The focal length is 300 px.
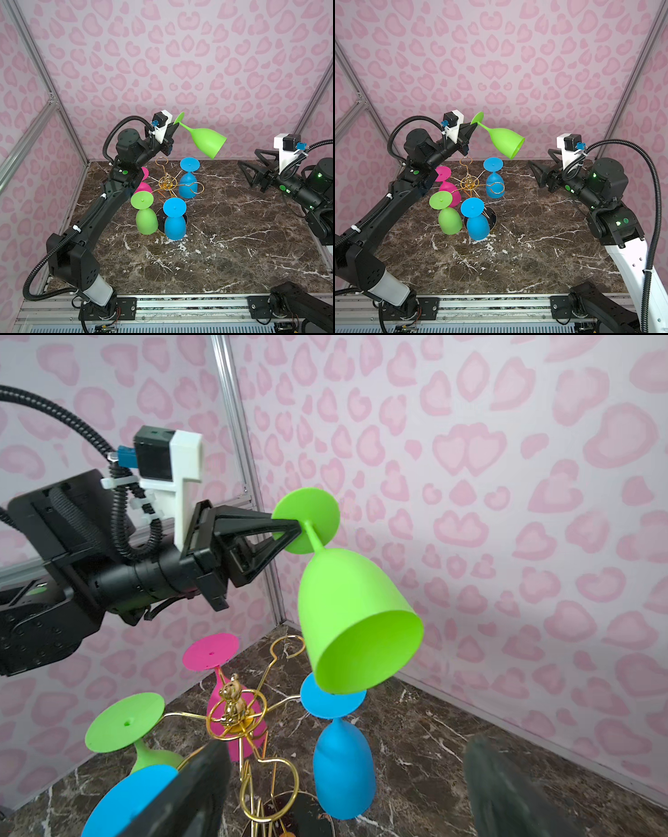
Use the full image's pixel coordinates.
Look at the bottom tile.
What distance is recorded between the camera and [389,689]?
734 mm

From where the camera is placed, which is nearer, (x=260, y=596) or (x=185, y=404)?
(x=185, y=404)

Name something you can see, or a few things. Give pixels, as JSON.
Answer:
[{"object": "glass", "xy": [355, 618]}, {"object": "gold wire rack", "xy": [236, 712]}]

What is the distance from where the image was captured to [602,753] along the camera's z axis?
53.4 cm

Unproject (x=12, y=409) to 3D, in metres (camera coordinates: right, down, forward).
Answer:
(-0.556, -0.286, 0.544)

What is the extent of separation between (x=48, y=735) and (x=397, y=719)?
0.758 m

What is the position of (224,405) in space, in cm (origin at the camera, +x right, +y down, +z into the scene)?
(-28.5, -44.1, 79.8)

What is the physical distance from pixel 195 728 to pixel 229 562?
1.871 ft

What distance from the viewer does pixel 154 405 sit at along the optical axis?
2.263 feet

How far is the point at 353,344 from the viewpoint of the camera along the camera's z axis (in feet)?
1.826

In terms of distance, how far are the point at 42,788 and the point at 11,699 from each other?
0.212 meters

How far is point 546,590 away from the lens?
49.6 cm

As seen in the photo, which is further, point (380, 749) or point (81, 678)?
point (81, 678)

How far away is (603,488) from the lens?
402mm

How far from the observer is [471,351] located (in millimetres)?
444

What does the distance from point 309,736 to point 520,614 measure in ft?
1.578

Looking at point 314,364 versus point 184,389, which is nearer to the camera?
point 314,364

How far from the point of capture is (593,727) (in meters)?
0.528
